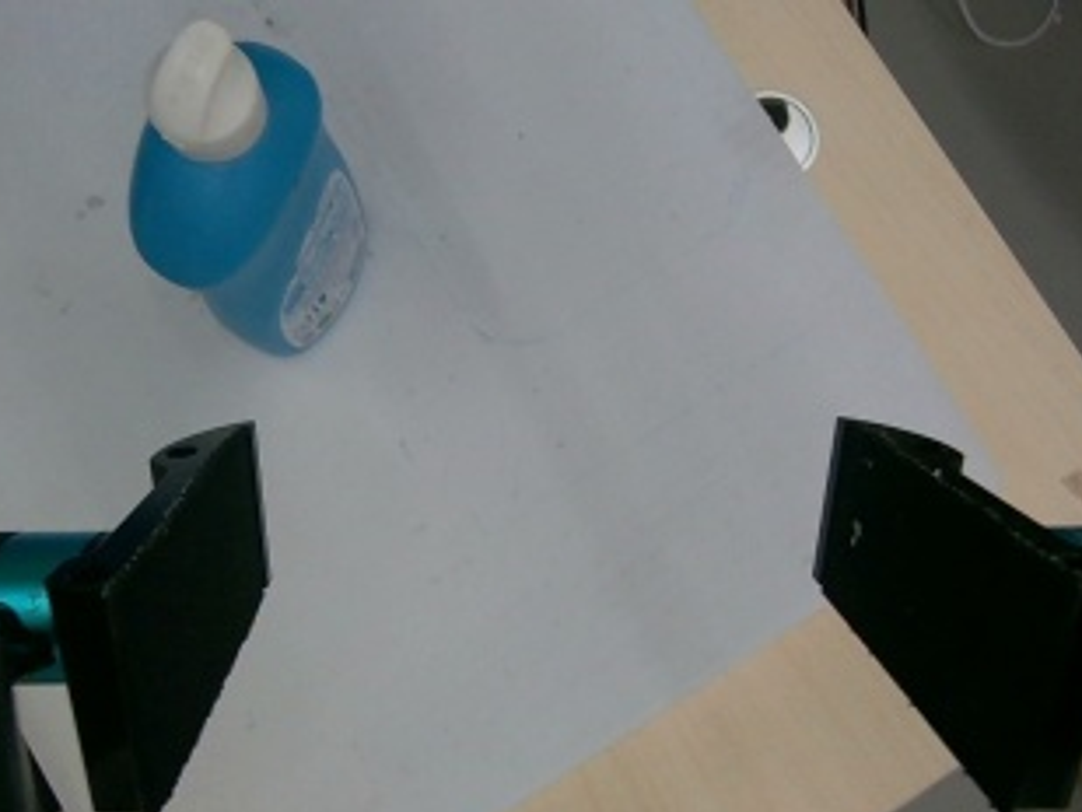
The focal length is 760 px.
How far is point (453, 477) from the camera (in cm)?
39.5
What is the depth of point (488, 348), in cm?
40.2
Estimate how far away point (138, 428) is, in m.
0.393
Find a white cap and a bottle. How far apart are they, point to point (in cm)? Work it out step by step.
White cap: at (208, 99), depth ~ 21.1 cm
Bottle: at (246, 215), depth ~ 24.2 cm
Gap in the image plane ~ 2.4 cm
Depth gap = 24.2 - 21.1 = 3.1 cm
Total distance = sqrt(gap in the image plane**2 + depth gap**2) = sqrt(2.4**2 + 3.1**2) = 3.9 cm
